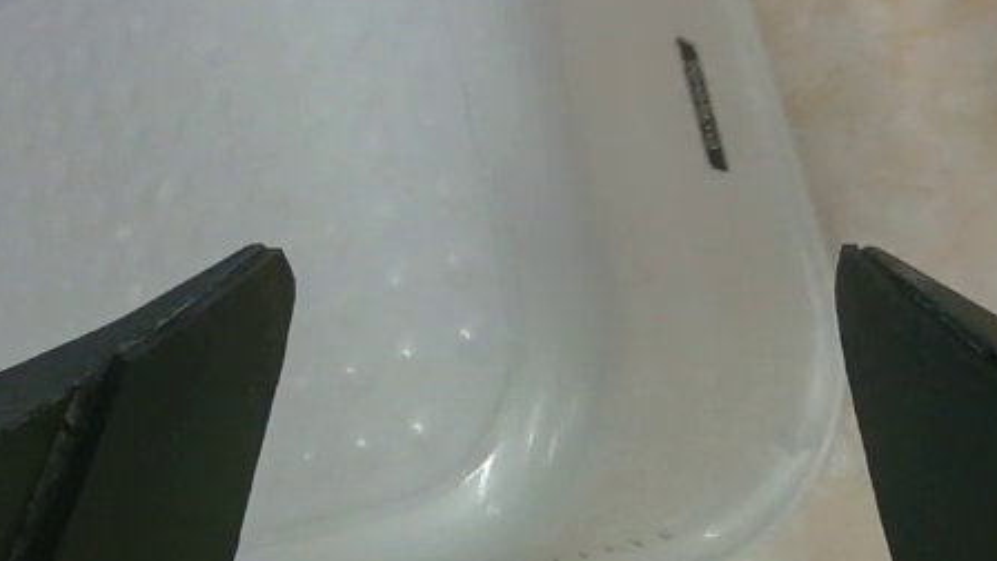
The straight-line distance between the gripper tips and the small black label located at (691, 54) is 7.2 in.
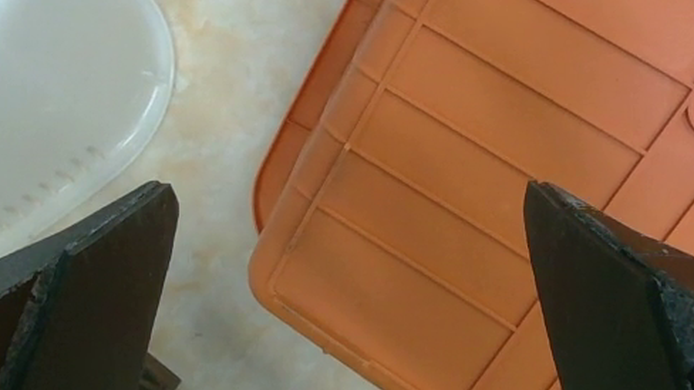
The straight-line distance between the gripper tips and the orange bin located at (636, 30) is 3.9 in.
